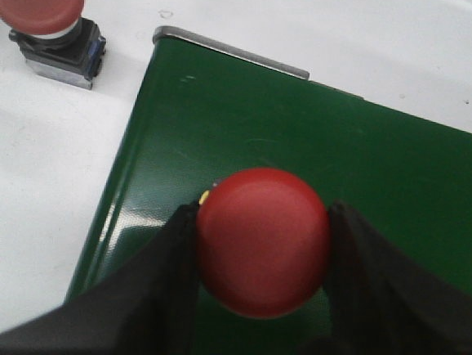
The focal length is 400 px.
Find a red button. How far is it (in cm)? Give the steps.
Position in the image: (264, 230)
Opposite edges: (263, 168), (263, 317)
Size in the image = 317 − 168 = 149 px
Actual size ≈ 4.2 cm
Distance from the camera = focal length × actual size / size in the image = 400 × 4.2 / 149 = 11.3 cm
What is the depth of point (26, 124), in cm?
23.9
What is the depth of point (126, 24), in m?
0.27
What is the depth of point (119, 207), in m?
0.17
